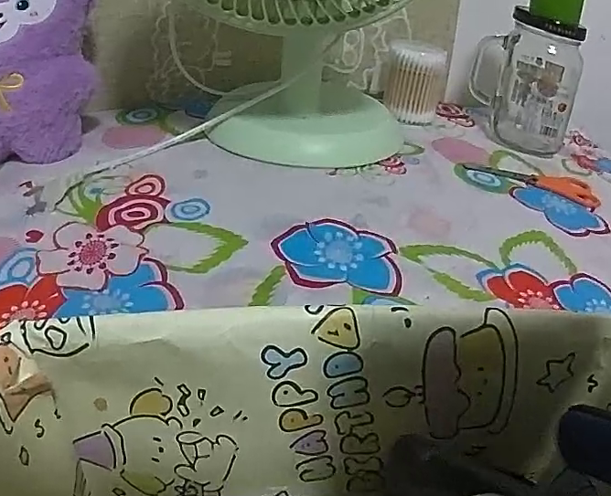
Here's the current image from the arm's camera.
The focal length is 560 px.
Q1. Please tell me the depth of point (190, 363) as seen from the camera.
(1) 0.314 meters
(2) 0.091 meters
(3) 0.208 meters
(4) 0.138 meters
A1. 4

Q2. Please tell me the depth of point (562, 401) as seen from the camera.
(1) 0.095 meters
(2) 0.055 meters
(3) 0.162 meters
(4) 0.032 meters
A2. 3

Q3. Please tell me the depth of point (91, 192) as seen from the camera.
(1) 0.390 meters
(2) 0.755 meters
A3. 1

